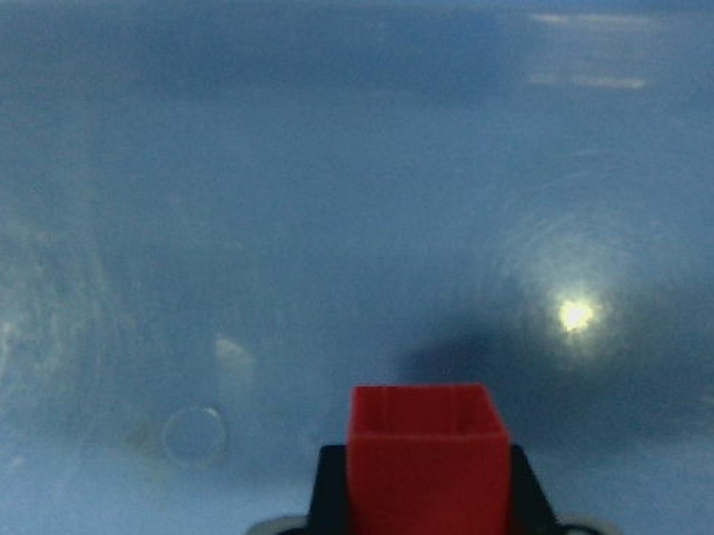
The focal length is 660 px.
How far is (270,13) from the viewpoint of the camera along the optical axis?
6.13 inches

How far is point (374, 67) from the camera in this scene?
0.518 feet

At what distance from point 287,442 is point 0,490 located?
7.3cm

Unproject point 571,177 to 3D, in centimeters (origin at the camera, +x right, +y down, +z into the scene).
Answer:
(5.4, -2.2, 16.2)

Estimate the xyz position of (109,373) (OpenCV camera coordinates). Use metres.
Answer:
(-0.061, 0.026, 0.167)

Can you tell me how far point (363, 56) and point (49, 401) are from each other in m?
0.115

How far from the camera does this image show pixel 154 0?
0.155m

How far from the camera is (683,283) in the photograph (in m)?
0.166

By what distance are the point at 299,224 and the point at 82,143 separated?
55mm

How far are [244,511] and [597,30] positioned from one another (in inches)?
5.90

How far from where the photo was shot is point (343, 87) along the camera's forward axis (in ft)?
0.520

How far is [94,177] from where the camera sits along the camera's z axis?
16.1cm

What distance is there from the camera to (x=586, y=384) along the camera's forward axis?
0.170 meters

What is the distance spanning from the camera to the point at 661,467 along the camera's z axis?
173 mm

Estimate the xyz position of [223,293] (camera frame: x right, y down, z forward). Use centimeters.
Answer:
(-3.3, 0.6, 16.5)

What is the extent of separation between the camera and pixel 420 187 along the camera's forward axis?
0.162 m

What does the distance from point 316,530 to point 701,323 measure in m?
0.112

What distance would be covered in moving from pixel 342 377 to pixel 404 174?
0.053 meters
